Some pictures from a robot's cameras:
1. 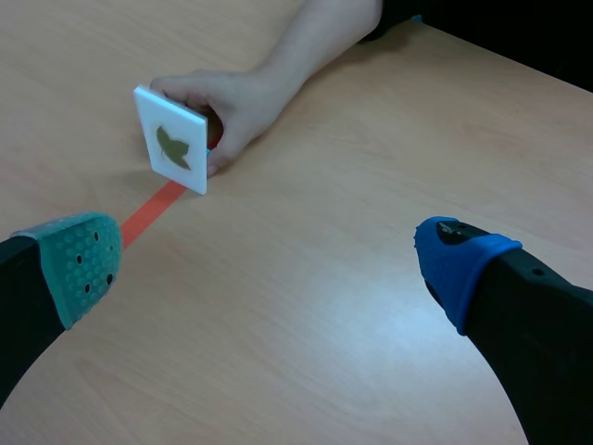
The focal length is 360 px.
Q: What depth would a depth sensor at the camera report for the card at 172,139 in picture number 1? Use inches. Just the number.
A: 12.1
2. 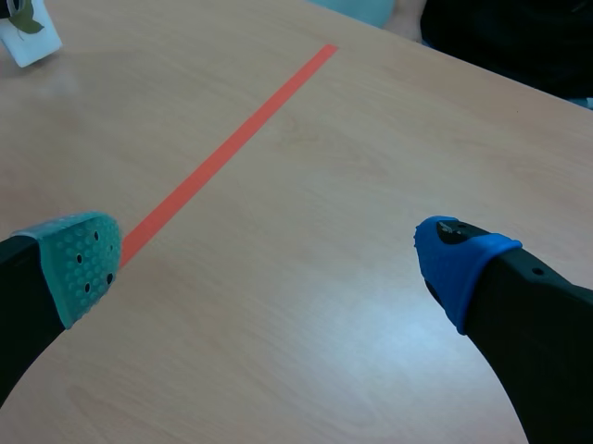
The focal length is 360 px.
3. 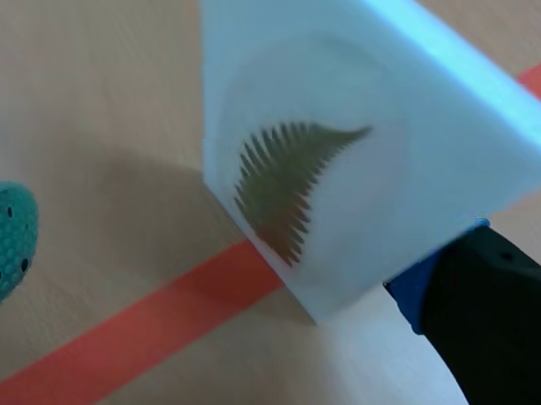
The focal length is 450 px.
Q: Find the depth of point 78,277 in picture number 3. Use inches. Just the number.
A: 5.9
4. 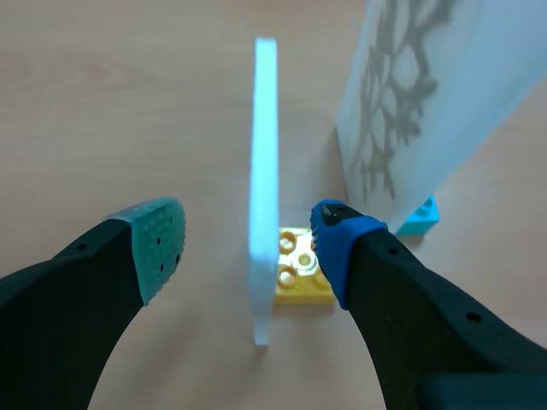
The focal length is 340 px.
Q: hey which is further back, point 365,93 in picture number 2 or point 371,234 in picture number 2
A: point 365,93 in picture number 2
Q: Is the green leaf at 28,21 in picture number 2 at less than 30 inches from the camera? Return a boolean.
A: true
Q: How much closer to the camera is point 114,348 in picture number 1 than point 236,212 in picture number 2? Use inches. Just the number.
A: 3.5
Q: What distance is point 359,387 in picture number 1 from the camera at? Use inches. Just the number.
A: 11.2
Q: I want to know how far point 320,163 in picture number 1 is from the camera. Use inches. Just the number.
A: 15.5
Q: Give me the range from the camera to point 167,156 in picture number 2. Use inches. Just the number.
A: 15.5
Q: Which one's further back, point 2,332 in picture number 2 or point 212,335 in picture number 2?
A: point 212,335 in picture number 2
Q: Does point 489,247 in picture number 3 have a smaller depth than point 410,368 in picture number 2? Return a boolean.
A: true
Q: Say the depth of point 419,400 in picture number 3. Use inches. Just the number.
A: 5.9
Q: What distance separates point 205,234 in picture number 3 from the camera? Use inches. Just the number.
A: 6.3
